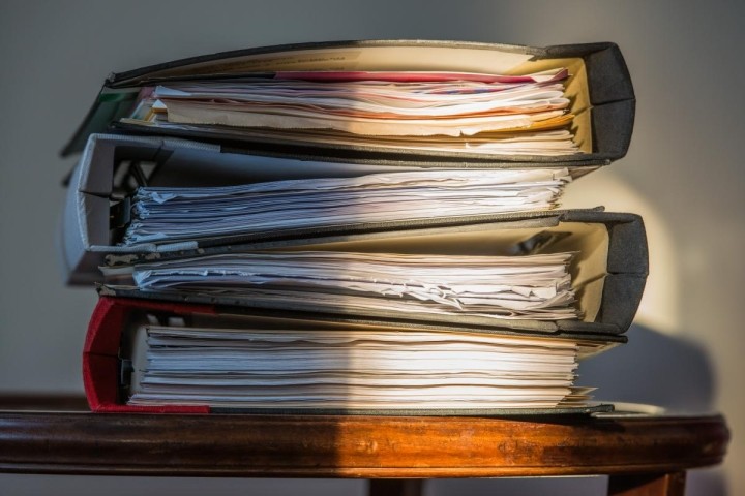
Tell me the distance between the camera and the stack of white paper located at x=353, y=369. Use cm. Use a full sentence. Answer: The stack of white paper located at x=353, y=369 is at a depth of 62.7cm.
